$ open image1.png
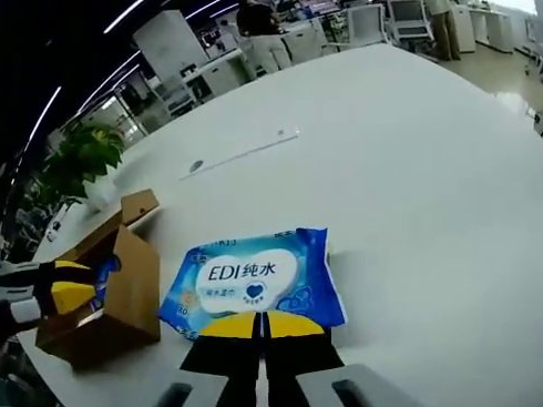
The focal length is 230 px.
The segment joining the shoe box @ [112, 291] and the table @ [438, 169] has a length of 42.6 cm.
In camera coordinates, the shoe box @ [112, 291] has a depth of 21.0 cm.
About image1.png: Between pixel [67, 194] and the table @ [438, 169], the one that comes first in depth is the table @ [438, 169].
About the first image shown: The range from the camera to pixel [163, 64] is 426.5 cm.
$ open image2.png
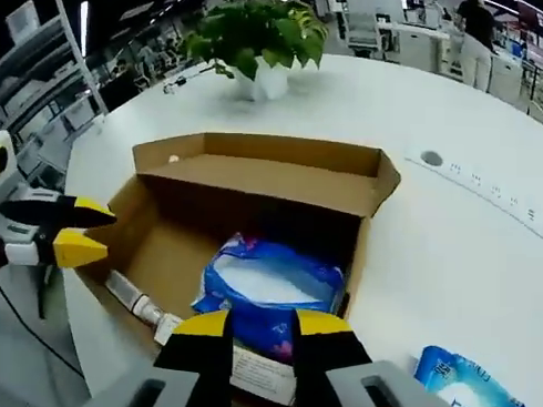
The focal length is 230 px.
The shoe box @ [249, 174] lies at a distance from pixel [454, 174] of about 31.1 cm.
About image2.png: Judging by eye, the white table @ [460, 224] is 22.5 cm from the camera.
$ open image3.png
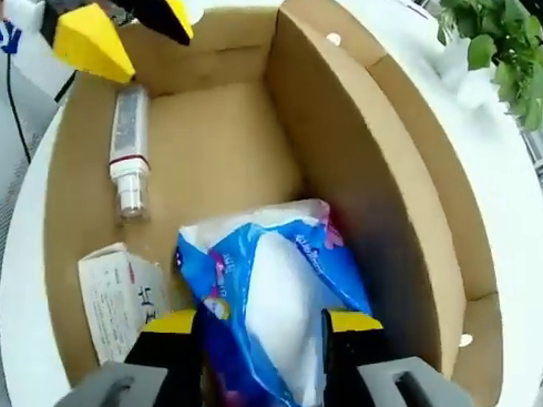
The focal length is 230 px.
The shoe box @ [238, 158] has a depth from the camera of 18.4 cm.
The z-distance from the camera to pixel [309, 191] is 17.6 cm.
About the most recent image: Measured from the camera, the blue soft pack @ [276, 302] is 10.3 cm away.
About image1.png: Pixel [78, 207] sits 91.8 cm from the camera.
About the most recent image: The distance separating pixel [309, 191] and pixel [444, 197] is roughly 14.2 cm.
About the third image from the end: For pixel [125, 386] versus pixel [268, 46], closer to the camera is pixel [125, 386].
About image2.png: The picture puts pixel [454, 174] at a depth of 28.0 cm.
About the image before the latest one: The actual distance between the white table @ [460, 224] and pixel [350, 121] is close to 28.8 cm.
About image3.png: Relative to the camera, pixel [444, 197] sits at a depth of 18.4 cm.
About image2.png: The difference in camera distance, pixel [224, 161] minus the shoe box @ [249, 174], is 7.2 cm.
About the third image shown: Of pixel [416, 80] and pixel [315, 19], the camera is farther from pixel [416, 80].
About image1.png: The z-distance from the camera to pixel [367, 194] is 27.1 cm.
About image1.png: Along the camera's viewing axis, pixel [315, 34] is 219.5 cm out.
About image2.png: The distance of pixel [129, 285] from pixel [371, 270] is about 27.3 cm.
